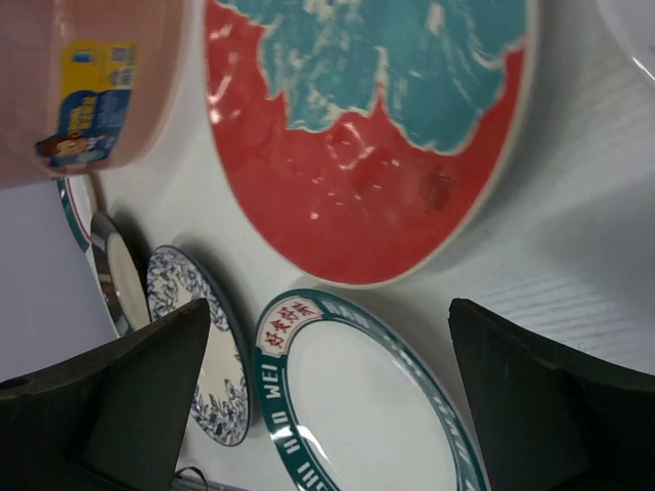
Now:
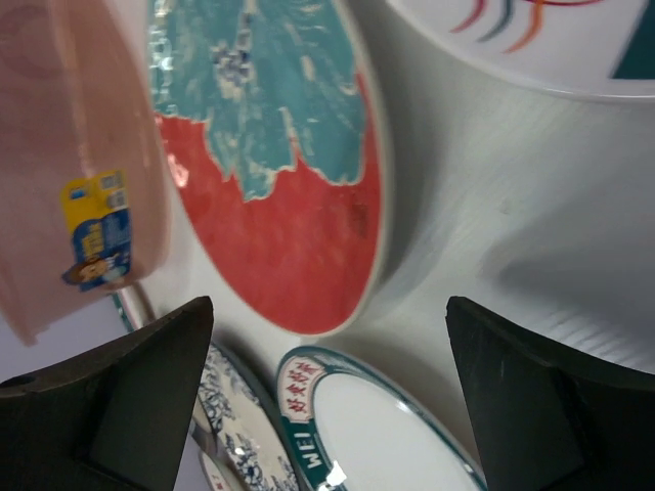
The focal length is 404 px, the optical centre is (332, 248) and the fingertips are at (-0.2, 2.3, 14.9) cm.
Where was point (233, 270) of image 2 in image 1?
[248, 192]
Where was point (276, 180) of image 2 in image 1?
[339, 119]
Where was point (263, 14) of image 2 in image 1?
out of view
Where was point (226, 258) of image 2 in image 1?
[243, 177]
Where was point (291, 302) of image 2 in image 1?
[312, 243]
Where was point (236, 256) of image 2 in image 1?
[256, 179]
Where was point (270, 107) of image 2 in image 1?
[364, 42]
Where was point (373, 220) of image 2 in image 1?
[459, 197]
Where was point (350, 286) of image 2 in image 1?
[398, 251]
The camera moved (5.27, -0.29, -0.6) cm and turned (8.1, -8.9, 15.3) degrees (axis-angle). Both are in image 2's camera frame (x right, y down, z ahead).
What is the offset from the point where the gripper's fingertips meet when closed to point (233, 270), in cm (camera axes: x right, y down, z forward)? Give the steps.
Match in image 1: (248, 192)
Lens distortion: small
With the camera's turn undone = (248, 192) rotated by (-8.1, 8.9, -15.3) degrees = (308, 265)
Shift in x = 308 − 233 = 75 px
Pixels from centre = 308 − 332 = -24 px
Depth = (focal length × move right − pixels from centre × move ahead) ÷ shift = (404 × 5.27 − (-24) × (-0.6)) ÷ 75 = (2129.08 − 14.4) ÷ 75 = 2114.68 ÷ 75 = 28.2 cm
Right of the camera = (x − centre x) × depth ÷ focal length = (233 − 332) × 28.2 ÷ 404 = -6.9 cm
Down from the camera = (y − centre y) × depth ÷ focal length = (270 − 248) × 28.2 ÷ 404 = 1.5 cm
Offset = (right, down, depth) − fingertips = (-6.9, 1.5, 28.2) − (-0.2, 2.3, 14.9) = (-6.7, -0.8, 13.3) cm
Between the fingers? no
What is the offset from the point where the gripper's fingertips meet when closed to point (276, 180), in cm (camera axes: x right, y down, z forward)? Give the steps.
Match in image 1: (339, 119)
Lens distortion: small
With the camera's turn undone = (339, 119) rotated by (-8.1, 8.9, -15.3) degrees = (374, 173)
Shift in x = 374 − 276 = 98 px
Pixels from centre = 374 − 332 = 42 px
Depth = (focal length × move right − pixels from centre × move ahead) ÷ shift = (404 × 5.27 − 42 × (-0.6)) ÷ 98 = (2129.08 − (-25.2)) ÷ 98 = 2154.28 ÷ 98 = 22.0 cm
Right of the camera = (x − centre x) × depth ÷ focal length = (276 − 332) × 22.0 ÷ 404 = -3.0 cm
Down from the camera = (y − centre y) × depth ÷ focal length = (180 − 248) × 22.0 ÷ 404 = -3.7 cm
Offset = (right, down, depth) − fingertips = (-3.0, -3.7, 22.0) − (-0.2, 2.3, 14.9) = (-2.8, -6.0, 7.1) cm
Between the fingers? no
